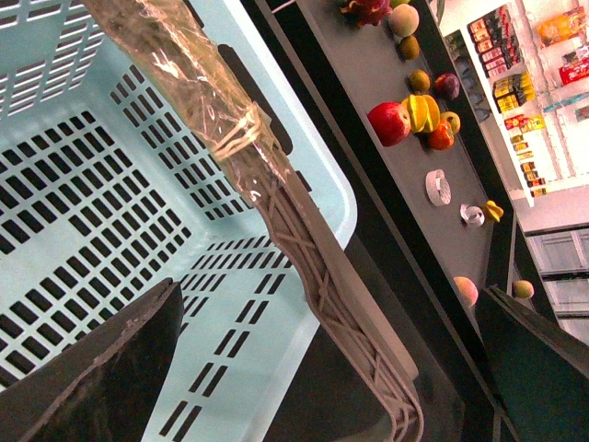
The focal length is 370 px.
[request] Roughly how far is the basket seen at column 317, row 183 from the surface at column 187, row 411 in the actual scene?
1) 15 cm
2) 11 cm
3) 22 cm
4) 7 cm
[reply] 3)
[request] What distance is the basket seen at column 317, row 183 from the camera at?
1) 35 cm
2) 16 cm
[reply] 1)
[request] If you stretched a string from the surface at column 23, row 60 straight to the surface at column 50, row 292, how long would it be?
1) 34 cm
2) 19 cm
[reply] 2)
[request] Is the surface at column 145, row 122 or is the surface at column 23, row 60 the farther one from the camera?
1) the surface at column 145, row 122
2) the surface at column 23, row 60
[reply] 1)
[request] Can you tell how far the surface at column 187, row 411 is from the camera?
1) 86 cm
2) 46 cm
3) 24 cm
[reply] 3)
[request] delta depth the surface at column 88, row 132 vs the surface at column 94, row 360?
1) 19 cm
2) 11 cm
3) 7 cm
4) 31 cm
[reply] 4)
